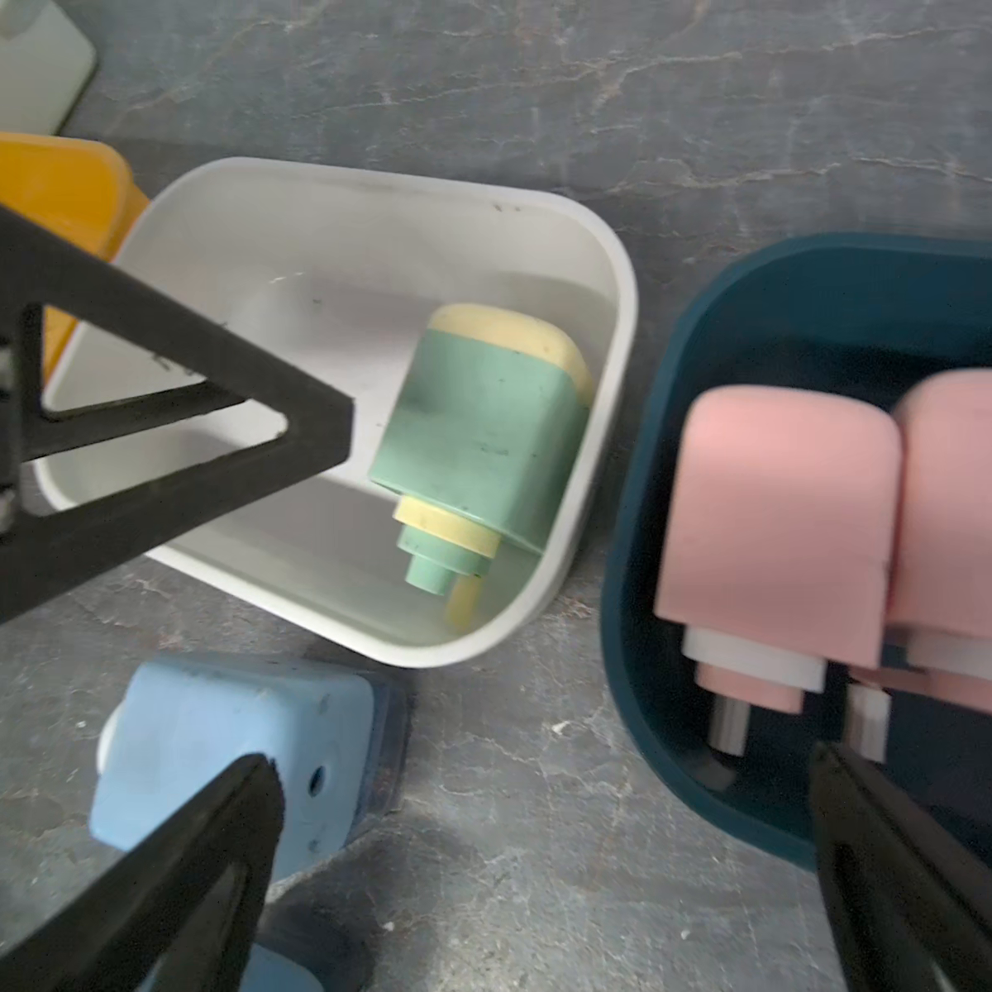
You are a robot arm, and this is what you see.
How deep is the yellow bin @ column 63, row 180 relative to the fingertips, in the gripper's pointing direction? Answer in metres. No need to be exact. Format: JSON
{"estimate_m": 0.31}
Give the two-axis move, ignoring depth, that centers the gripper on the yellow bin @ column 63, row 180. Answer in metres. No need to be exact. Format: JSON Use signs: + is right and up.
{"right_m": -0.29, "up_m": 0.09}
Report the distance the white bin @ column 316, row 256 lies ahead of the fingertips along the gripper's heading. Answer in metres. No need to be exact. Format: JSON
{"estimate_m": 0.27}
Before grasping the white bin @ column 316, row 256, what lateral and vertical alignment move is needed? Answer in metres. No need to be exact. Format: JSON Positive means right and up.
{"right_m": -0.13, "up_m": 0.05}
